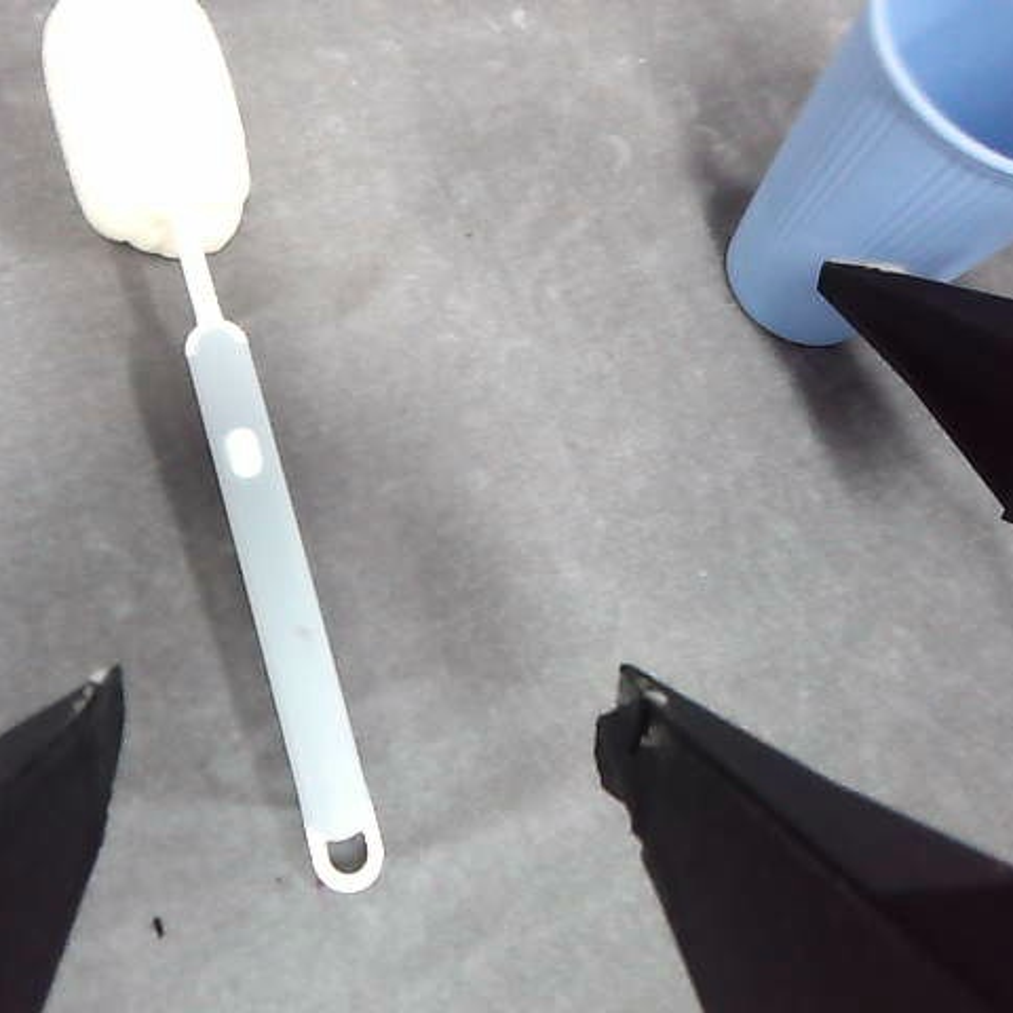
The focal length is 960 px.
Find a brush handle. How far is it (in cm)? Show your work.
Position in the image: (283, 602)
Endpoints: (215, 323), (357, 890)
Span in the image = sqrt((357 - 215)^2 + (890 - 323)^2) = 585 px
Actual span ≈ 16.7 cm
Depth = focal length * actual span / span in the image = 960 * 16.7 / 585 = 27.4 cm
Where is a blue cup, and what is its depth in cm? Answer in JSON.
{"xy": [897, 167], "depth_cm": 25.4}
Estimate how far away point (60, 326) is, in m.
0.305
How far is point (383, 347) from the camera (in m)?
0.316
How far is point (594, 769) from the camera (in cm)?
27.7
